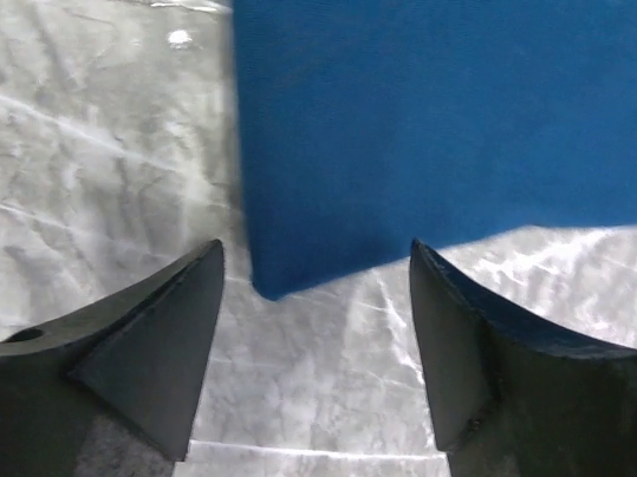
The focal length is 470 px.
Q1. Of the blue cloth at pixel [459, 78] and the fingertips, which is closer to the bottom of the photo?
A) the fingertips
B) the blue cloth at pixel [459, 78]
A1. A

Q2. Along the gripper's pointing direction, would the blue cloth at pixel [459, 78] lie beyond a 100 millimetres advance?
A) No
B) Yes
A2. A

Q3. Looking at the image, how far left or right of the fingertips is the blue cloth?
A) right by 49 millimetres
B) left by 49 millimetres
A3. A

